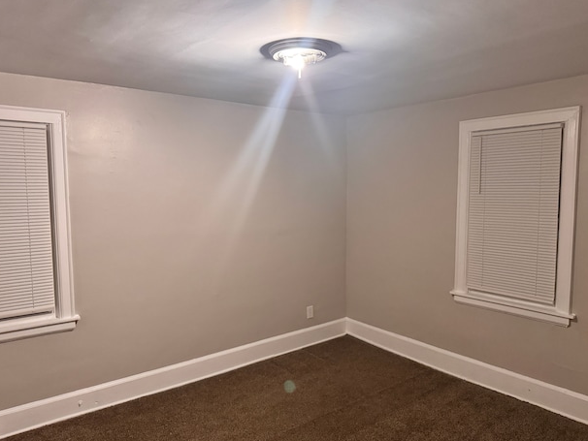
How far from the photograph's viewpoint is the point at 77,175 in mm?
2985

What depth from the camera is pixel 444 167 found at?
3.65 meters

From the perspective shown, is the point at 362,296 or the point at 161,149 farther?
the point at 362,296

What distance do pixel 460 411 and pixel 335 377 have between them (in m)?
0.97

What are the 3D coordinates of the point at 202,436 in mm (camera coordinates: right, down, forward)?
(-574, 1356, 2808)

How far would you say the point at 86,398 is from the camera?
3.09 meters

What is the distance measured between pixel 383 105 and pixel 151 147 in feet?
6.38

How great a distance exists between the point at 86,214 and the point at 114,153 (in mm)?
460

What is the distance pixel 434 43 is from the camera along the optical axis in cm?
213

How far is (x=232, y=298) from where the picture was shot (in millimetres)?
3792

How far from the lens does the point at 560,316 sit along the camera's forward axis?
3.01m

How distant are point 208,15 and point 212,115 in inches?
71.5

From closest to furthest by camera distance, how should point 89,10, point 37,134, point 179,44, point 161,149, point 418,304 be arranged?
1. point 89,10
2. point 179,44
3. point 37,134
4. point 161,149
5. point 418,304

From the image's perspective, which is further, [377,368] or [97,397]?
[377,368]

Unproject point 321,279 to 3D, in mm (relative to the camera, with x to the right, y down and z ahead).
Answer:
(272, 582, 4406)

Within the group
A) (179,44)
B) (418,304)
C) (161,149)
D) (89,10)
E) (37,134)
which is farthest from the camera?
(418,304)

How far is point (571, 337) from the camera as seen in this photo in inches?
118

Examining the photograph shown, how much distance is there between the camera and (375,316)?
4335mm

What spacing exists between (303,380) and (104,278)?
5.57 feet

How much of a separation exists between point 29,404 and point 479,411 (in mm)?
2984

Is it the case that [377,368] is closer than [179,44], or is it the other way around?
[179,44]

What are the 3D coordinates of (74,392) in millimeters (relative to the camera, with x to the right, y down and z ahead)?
(-1493, 1167, 3049)

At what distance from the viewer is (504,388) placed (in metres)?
3.34
